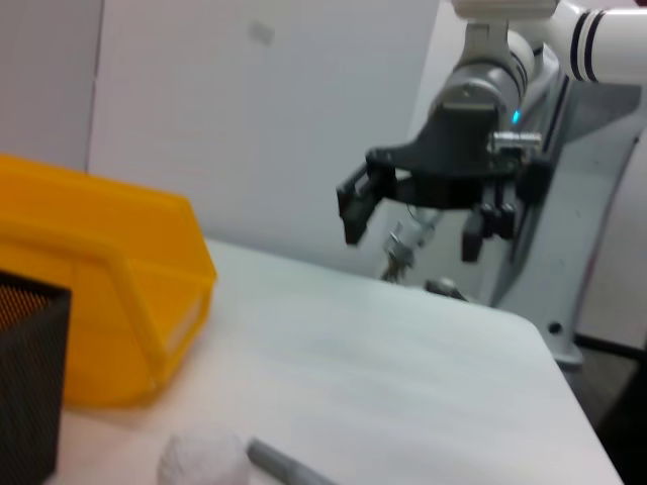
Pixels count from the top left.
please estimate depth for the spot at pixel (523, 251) ~1969 mm.
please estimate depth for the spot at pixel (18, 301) ~321 mm.
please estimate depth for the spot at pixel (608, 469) ~463 mm.
